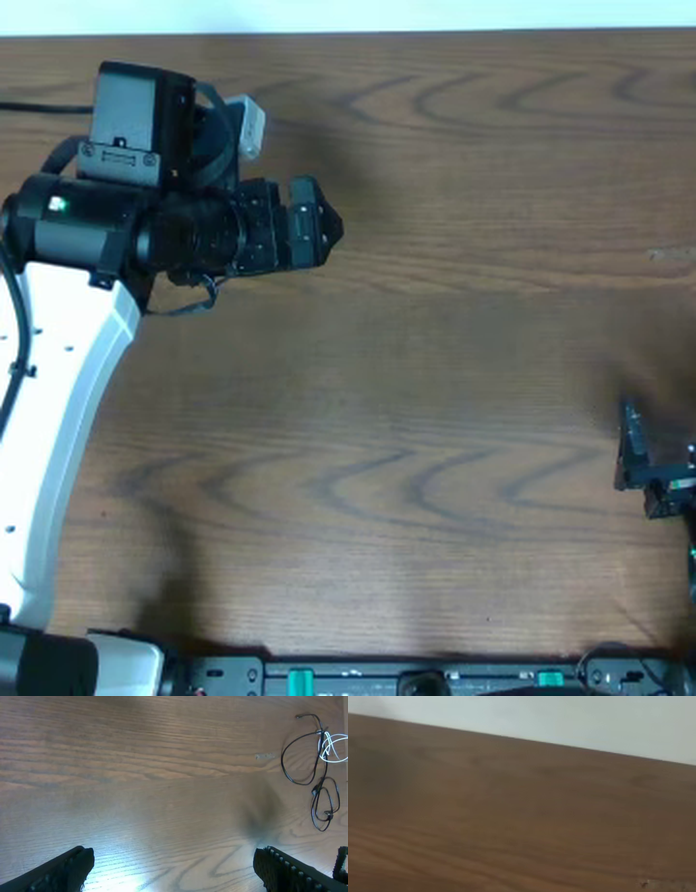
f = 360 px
Pick the nearer of the spot at [444, 764] and the spot at [617, 827].
the spot at [617, 827]
Guess how far the spot at [372, 834] is from the lens.
0.403m.
Can you tell me whether the spot at [579, 699] or the spot at [440, 834] is closer to the camera?
The spot at [440, 834], I think.
